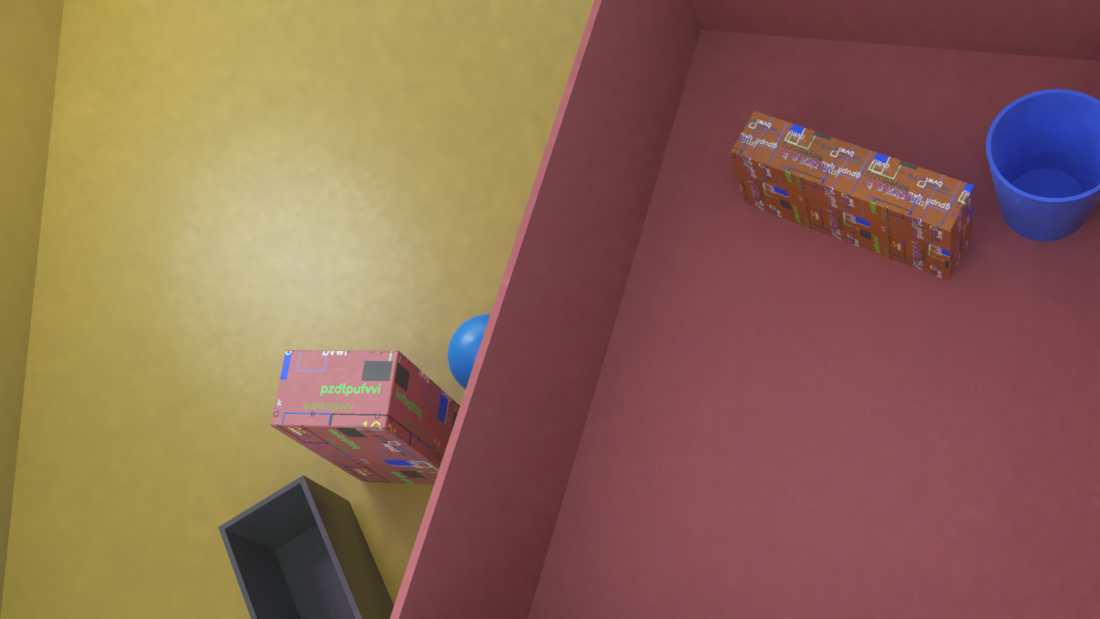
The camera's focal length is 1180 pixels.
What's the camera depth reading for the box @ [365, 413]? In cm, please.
82.0
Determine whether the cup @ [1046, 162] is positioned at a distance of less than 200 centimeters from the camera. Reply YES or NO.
YES
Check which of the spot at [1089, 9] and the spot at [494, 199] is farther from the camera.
spot at [494, 199]
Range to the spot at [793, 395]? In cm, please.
89.6
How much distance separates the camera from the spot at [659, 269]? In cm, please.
97.0
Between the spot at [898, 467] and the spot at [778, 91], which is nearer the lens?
spot at [898, 467]
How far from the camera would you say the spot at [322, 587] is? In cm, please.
94.6
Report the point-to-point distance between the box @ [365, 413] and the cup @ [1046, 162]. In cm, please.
54.5
